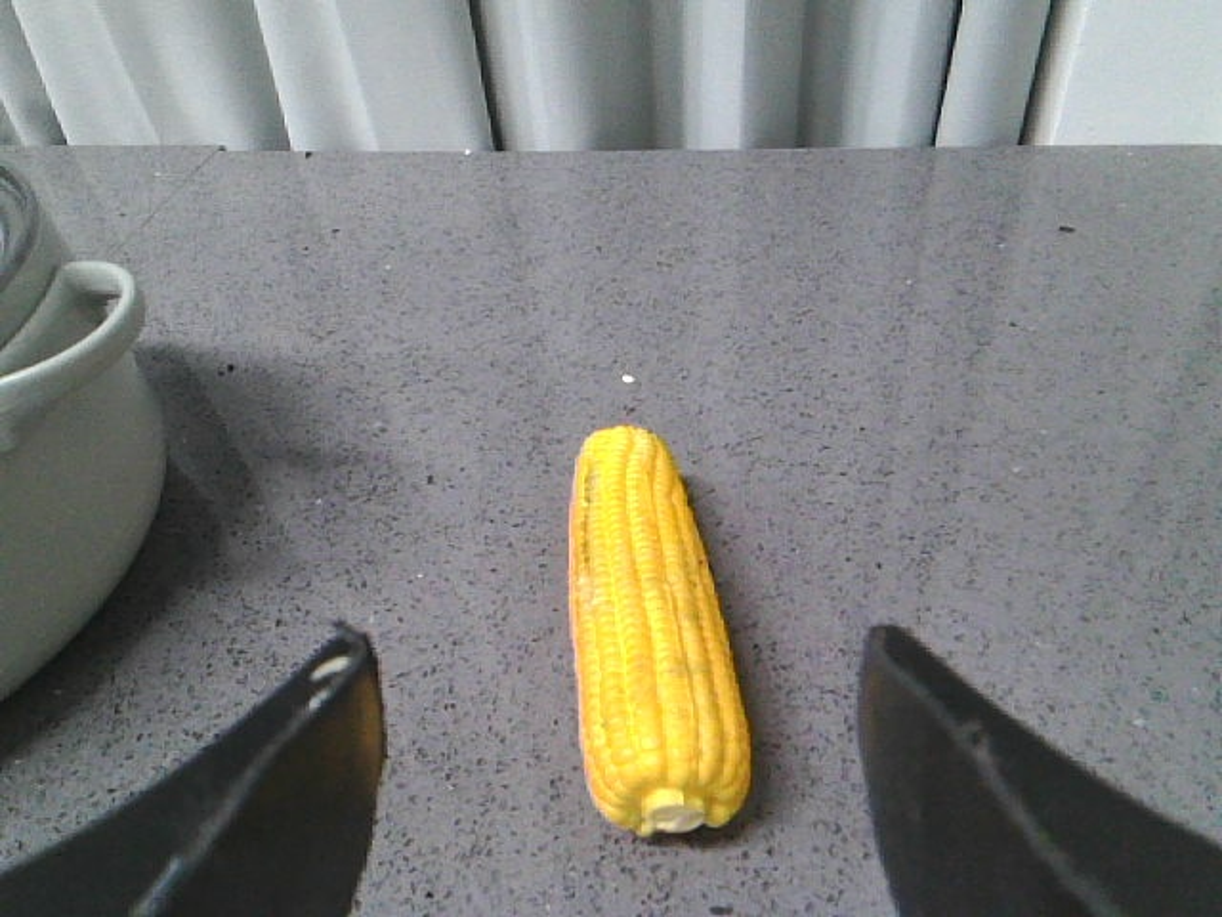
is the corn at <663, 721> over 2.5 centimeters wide Yes
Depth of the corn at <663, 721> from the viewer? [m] Approximately 0.263 meters
